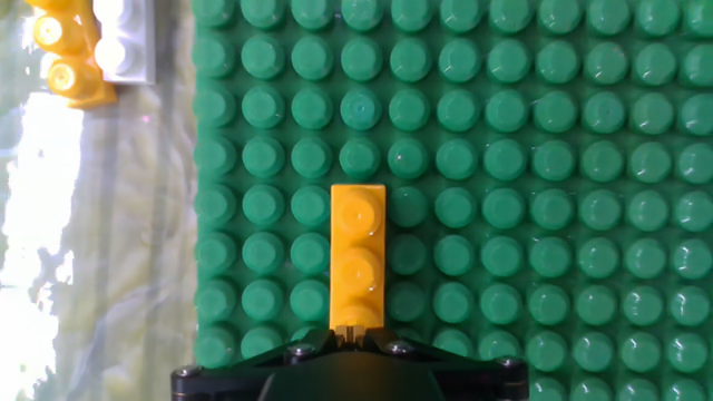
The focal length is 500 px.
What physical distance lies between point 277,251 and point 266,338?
0.191 feet

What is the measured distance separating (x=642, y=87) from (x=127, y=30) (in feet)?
1.147

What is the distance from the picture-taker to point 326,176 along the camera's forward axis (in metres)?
0.332

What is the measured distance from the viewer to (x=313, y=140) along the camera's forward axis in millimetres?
326

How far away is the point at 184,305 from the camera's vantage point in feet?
1.278

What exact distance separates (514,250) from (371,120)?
12.5 cm

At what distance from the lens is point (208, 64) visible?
0.319 metres

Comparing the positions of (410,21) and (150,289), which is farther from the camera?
(150,289)

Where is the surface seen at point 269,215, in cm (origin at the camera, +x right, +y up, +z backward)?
(-5.9, -1.3, -32.5)

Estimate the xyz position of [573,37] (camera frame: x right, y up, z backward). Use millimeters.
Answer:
(138, 103, -327)

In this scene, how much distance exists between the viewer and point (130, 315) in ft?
1.277

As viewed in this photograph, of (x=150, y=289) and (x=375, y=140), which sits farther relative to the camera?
(x=150, y=289)

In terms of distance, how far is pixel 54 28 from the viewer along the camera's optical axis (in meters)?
0.340

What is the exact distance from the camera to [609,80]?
326 millimetres

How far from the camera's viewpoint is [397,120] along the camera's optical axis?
0.323 metres

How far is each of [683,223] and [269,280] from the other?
0.274 metres

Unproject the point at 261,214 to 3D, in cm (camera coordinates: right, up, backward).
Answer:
(-6.4, -1.2, -32.6)

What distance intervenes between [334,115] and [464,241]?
0.118m

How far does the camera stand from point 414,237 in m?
0.329

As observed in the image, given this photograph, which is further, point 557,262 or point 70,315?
point 70,315

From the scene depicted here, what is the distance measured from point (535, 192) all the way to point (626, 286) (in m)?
0.088
